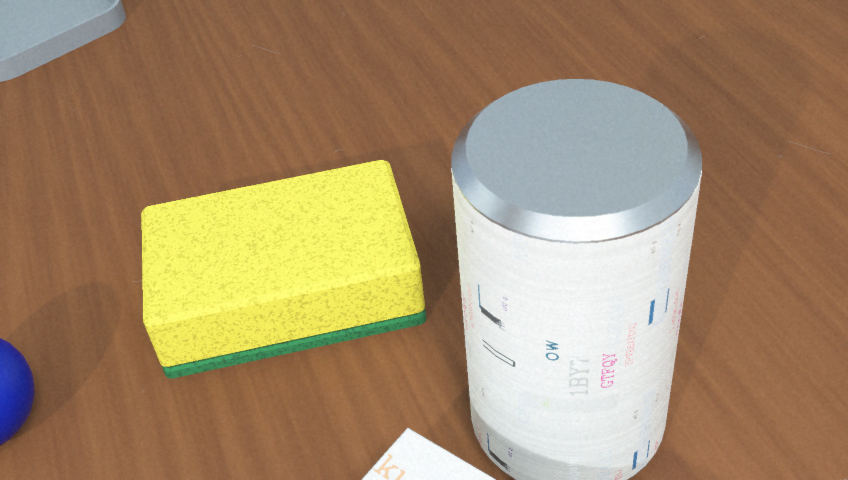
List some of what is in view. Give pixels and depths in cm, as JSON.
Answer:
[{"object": "can", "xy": [573, 274], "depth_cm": 25.5}]

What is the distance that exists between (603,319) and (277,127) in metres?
0.259

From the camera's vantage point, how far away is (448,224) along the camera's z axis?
1.402 feet

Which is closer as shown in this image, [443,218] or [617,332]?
[617,332]

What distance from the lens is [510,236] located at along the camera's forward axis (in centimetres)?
25.4

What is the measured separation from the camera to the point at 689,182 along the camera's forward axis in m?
0.256

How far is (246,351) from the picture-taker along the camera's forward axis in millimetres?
378

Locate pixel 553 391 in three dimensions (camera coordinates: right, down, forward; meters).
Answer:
(0.037, 0.043, 0.289)

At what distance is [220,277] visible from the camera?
0.369 m

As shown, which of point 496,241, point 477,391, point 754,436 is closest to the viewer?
point 496,241

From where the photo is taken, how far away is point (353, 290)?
0.366 metres

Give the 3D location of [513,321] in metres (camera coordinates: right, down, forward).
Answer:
(0.024, 0.022, 0.276)

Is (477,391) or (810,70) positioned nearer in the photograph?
(477,391)

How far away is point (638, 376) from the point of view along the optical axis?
29.0 centimetres

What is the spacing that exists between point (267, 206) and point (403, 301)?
6.7 cm

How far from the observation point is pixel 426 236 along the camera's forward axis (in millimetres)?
423

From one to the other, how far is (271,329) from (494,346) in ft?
0.365

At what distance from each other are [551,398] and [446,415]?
7.3 cm
